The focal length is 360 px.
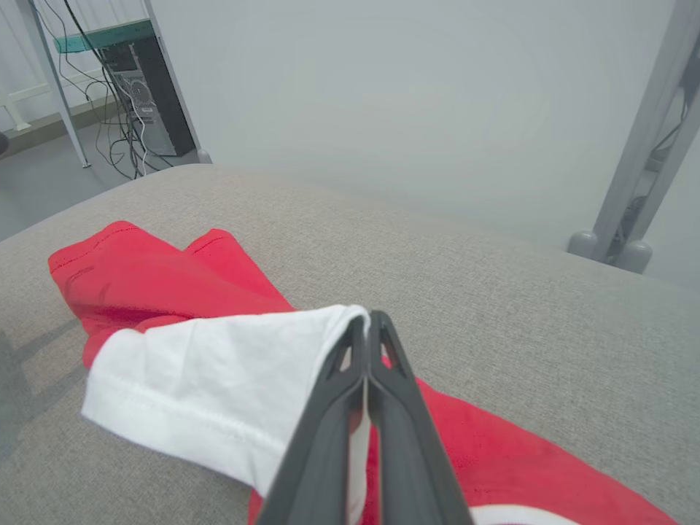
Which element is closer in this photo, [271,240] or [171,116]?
[271,240]

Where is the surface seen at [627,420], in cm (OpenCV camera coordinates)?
(15.8, 9.0, 18.9)

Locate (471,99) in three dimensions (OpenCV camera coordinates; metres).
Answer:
(0.187, -0.251, 0.566)

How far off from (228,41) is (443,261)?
0.71 metres

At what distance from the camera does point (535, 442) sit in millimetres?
160

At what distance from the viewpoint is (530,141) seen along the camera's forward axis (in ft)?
1.80

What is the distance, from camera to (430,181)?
2.237 feet

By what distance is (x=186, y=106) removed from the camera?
3.126 feet

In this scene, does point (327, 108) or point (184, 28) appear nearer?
point (327, 108)

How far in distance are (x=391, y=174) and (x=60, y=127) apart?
2.48 m

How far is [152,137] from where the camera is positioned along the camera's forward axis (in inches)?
64.75

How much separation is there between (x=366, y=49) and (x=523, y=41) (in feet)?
0.82

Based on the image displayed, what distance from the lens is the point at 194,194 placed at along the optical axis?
494mm

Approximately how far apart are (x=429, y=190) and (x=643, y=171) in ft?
1.08

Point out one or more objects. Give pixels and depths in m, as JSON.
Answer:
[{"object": "bare floor", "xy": [5, 197], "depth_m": 1.617}, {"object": "wide tabletop", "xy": [515, 305], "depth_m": 0.272}, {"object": "computer tower", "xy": [141, 95], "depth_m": 1.529}]

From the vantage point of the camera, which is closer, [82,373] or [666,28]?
[82,373]

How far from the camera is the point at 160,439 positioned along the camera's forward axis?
122 mm

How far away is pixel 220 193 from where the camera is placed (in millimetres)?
495
